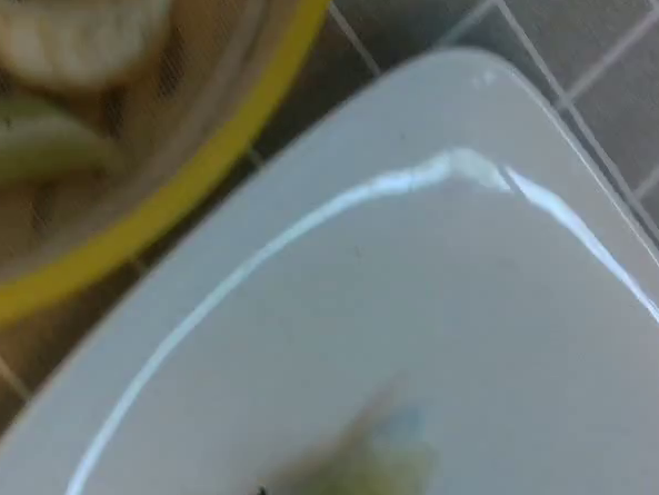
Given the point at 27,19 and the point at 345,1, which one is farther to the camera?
the point at 345,1

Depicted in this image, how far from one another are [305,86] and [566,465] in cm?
14.7

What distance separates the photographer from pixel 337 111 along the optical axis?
0.286 meters

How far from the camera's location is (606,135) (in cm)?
35.0

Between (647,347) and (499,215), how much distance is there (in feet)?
0.229

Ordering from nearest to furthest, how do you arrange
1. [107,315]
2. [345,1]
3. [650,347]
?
[107,315], [345,1], [650,347]

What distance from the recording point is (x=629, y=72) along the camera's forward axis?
0.355 meters

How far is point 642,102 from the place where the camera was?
1.169ft

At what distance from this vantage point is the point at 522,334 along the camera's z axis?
328 millimetres

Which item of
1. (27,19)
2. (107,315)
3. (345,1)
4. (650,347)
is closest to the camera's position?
(27,19)

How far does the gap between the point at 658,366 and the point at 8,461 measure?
8.49 inches

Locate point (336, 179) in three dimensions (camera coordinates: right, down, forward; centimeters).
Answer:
(0.2, -2.0, 29.9)

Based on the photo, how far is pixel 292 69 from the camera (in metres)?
0.234

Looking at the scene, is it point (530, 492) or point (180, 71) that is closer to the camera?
point (180, 71)

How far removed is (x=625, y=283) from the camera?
1.122 ft

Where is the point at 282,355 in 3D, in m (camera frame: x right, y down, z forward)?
(-0.014, 0.032, 0.294)

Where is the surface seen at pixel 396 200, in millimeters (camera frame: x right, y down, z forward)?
(20, -14, 312)

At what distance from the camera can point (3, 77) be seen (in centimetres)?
24.6

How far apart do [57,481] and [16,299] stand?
0.074 meters

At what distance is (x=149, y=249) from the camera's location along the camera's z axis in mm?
282

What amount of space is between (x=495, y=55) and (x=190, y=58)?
11.9 centimetres

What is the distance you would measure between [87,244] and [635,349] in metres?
0.204
